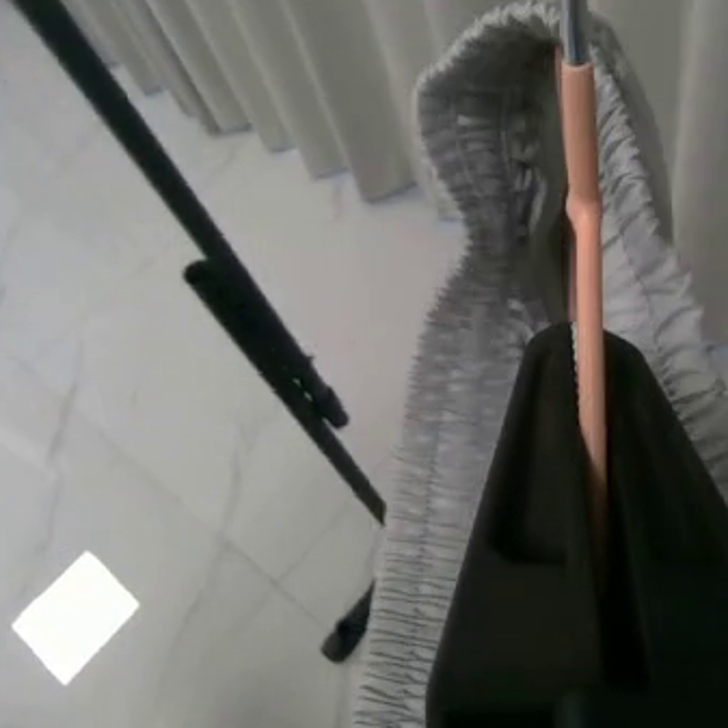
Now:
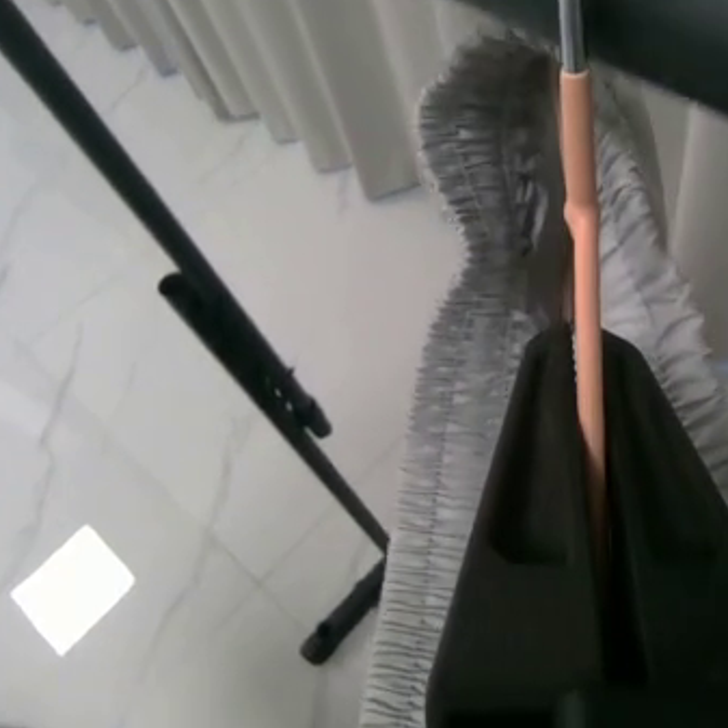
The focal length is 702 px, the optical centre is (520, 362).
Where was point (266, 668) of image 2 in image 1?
[286, 667]
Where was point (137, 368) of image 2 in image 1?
[141, 380]
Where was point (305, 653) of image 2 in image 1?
[325, 651]
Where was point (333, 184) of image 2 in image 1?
[329, 189]
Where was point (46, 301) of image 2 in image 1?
[46, 318]
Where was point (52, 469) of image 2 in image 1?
[62, 483]
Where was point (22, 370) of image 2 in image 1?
[26, 387]
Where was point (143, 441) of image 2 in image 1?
[152, 451]
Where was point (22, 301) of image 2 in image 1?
[22, 319]
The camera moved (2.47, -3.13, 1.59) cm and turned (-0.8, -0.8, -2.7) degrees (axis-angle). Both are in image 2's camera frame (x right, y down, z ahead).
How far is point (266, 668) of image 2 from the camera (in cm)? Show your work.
In image 1: (286, 667)
Lens distortion: small
With the camera's turn undone = (286, 667) rotated by (0.8, 0.8, 2.7) degrees = (284, 643)
Shift in y = 643 - 668 = -25 px
Pixels from centre = 643 - 362 = 281 px
Depth = (focal length · move down - pixels from centre · move ahead) / shift = (702 · (-3.13) - 281 · 1.59) / (-25) = (-2197.26 - 446.79) / (-25) = -2644.05 / (-25) = 105.8 cm
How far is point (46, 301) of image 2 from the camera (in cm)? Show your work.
In image 1: (46, 318)
Lens distortion: small
With the camera's turn undone = (46, 318) rotated by (0.8, 0.8, 2.7) degrees = (62, 287)
Shift in x = 62 - 46 = 16 px
Pixels from centre = 62 - 520 = -458 px
Depth = (focal length · move right - pixels from centre · move ahead) / shift = (702 · 2.47 - (-458) · 1.59) / 16 = (1733.94 - (-728.22)) / 16 = 2462.16 / 16 = 153.9 cm
